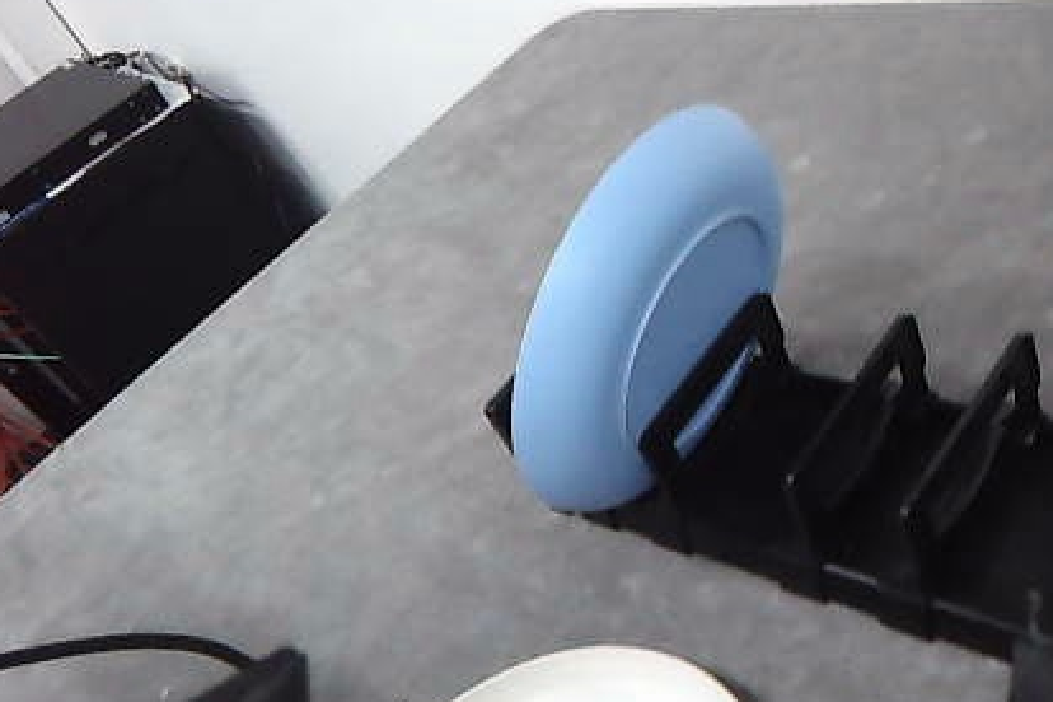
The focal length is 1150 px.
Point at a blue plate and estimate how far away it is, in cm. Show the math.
Location: (672, 242)
Edge pixels: (529, 485), (750, 128)
Span in the image = √((750 − 529)² + (485 − 128)²) = 420 px
True span ≈ 18.5 cm
Depth = focal length × true span ÷ span in the image = 1150 × 18.5 ÷ 420 = 50.7 cm
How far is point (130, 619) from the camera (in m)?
0.700
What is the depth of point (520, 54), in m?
1.102
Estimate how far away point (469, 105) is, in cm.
106.3
